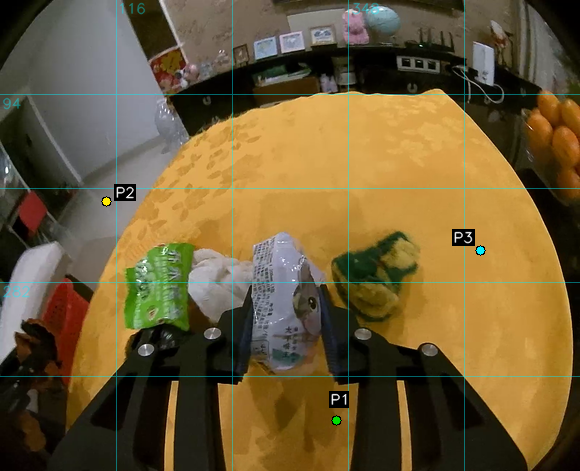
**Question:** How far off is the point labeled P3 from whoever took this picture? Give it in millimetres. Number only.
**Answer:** 129

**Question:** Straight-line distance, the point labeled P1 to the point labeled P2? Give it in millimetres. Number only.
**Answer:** 2118

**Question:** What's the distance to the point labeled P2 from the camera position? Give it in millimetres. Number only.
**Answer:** 1427

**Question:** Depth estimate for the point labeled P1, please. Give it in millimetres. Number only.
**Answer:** 95

